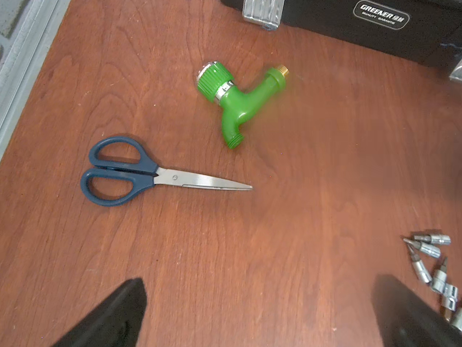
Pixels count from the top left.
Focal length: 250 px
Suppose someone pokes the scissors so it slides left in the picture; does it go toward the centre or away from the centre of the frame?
away from the centre
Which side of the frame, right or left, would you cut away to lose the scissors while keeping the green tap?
left
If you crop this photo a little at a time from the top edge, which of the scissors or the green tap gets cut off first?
the green tap
